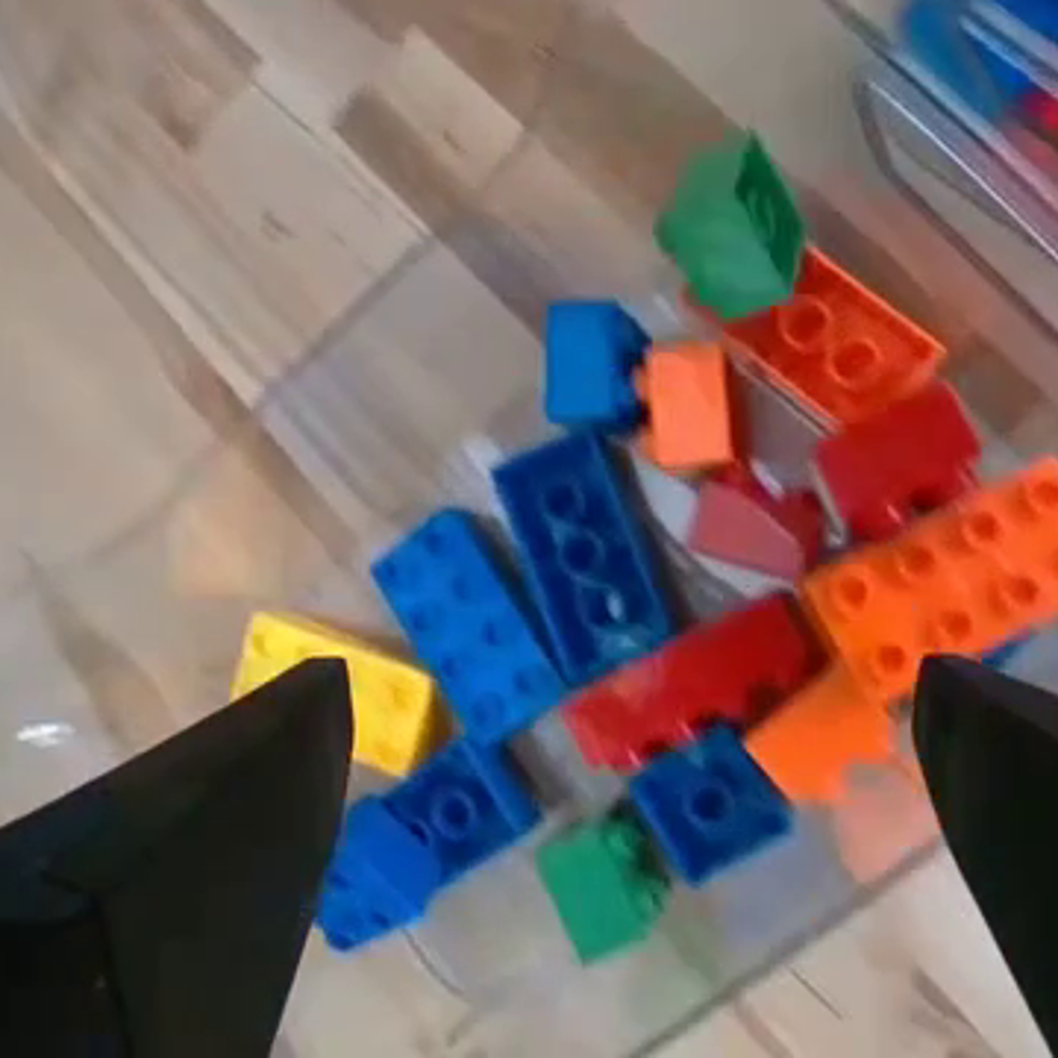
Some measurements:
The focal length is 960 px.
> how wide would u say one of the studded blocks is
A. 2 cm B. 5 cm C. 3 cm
C. 3 cm
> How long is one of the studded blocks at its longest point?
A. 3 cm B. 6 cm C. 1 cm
B. 6 cm
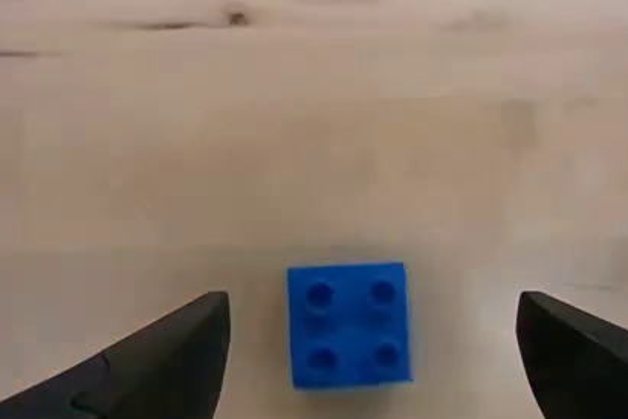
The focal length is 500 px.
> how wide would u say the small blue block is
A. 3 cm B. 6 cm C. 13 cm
A. 3 cm
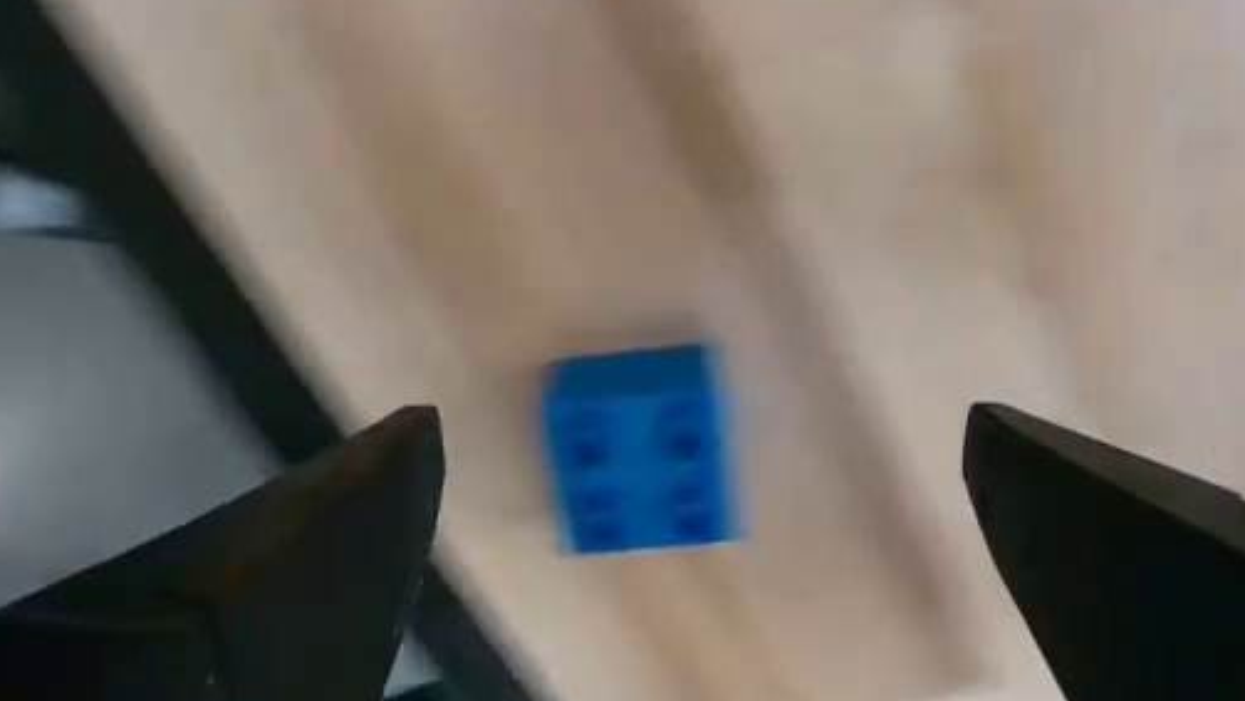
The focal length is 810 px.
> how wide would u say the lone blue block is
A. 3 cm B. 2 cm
A. 3 cm
